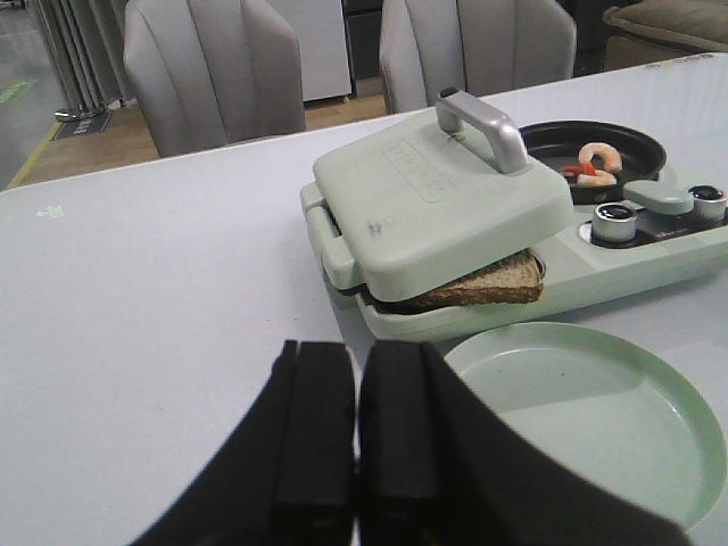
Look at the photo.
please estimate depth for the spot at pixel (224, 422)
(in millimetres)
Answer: Approximately 416 millimetres
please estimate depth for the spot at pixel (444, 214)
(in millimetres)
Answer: Approximately 413 millimetres
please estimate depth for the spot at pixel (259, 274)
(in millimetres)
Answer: Approximately 577 millimetres
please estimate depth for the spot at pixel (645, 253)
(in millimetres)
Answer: Approximately 440 millimetres
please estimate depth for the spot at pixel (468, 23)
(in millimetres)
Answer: Approximately 1382 millimetres
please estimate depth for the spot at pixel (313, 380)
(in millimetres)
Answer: Approximately 98 millimetres
